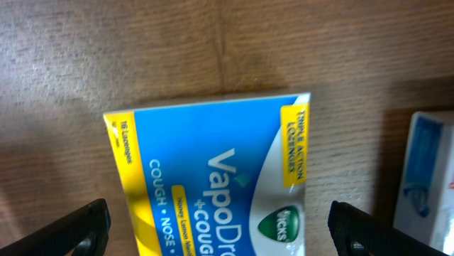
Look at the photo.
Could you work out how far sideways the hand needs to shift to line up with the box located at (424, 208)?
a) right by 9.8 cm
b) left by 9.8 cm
a)
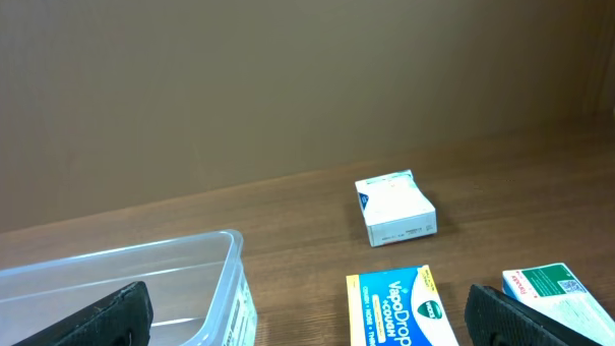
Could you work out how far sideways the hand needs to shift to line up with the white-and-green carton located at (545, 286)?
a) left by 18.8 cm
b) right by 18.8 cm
b)
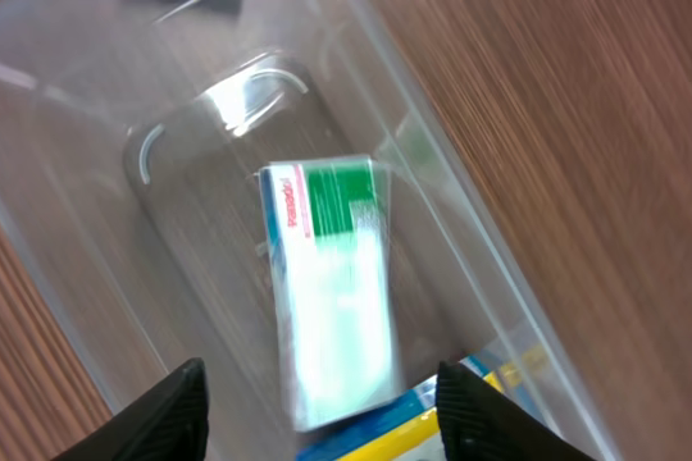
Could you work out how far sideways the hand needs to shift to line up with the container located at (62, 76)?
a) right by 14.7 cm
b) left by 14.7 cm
b)
